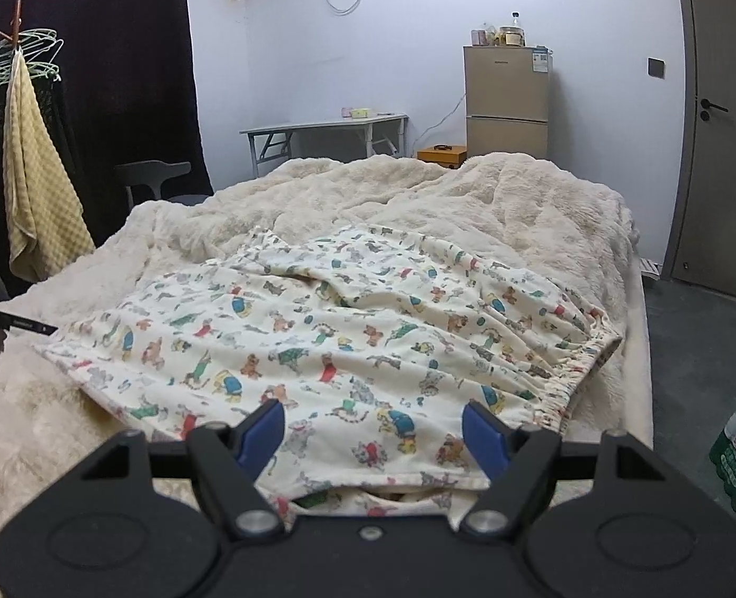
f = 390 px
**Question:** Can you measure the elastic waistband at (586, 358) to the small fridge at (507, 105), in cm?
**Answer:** About 151.5 cm, straight-line.

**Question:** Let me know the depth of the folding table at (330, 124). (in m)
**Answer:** Somewhere near 1.990 m.

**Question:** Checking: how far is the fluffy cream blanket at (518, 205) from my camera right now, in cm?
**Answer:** 70.2 cm.

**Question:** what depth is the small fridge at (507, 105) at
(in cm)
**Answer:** 147.9 cm from the camera.

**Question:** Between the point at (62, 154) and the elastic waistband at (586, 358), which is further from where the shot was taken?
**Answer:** The farther one is the point at (62, 154).

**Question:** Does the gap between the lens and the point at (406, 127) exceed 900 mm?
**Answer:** Yes.

